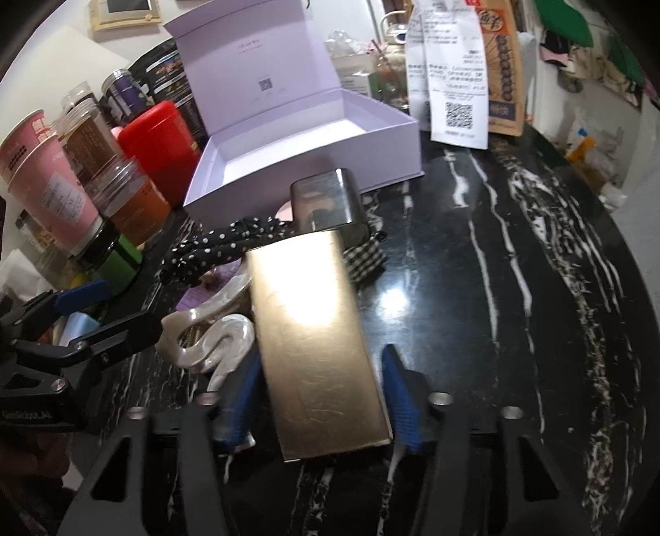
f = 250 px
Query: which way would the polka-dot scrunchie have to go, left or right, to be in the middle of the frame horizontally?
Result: right
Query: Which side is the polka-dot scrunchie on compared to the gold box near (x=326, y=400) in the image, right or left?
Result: left
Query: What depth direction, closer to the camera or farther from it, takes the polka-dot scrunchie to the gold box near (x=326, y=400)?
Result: closer
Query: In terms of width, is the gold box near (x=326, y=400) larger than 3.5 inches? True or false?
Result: false
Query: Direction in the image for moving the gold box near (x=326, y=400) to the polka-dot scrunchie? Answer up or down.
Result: up
